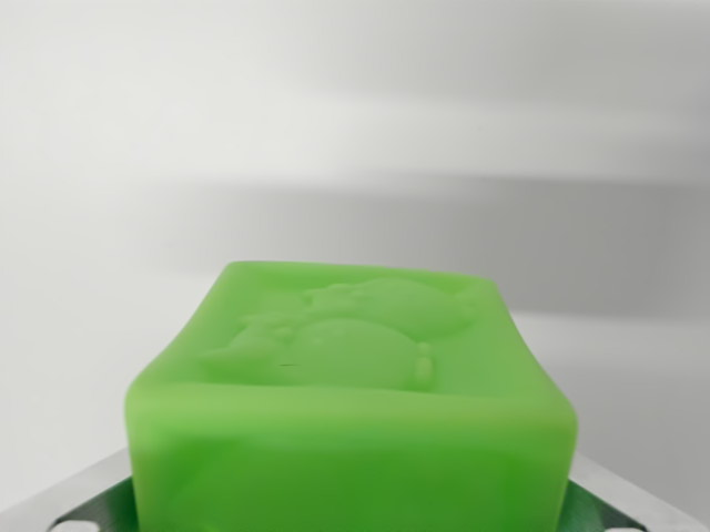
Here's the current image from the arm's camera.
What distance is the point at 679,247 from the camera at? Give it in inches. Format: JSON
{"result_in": 8.9}

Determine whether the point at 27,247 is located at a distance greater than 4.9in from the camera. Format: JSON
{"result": true}

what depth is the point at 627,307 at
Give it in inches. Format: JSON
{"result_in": 9.2}

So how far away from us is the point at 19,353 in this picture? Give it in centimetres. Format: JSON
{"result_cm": 24.1}

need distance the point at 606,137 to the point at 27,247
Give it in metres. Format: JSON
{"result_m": 0.231}

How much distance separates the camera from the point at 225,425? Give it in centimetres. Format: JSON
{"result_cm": 7.0}

